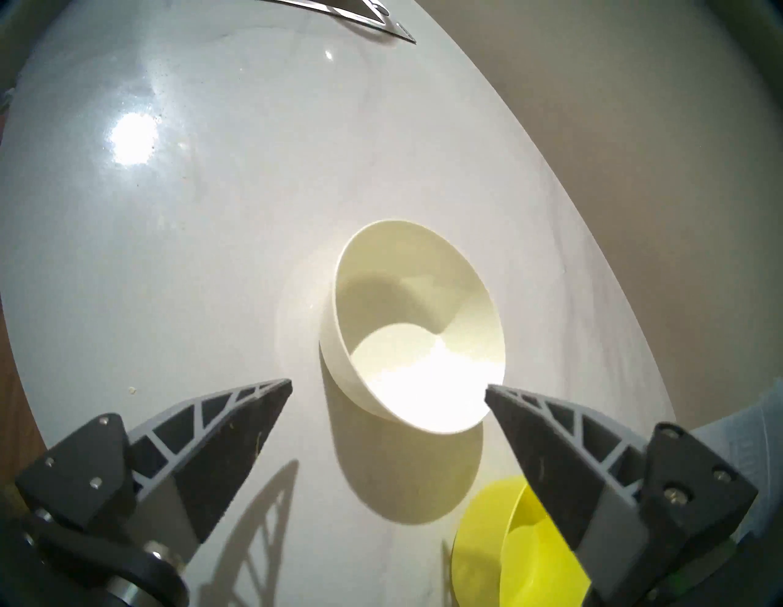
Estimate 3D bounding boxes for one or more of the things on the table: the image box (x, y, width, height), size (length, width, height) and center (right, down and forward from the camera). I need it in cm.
1. white bowl: [320, 220, 185, 214]; [11.4, 11.3, 4.6]; [1.1, 1.5, 17.8] cm

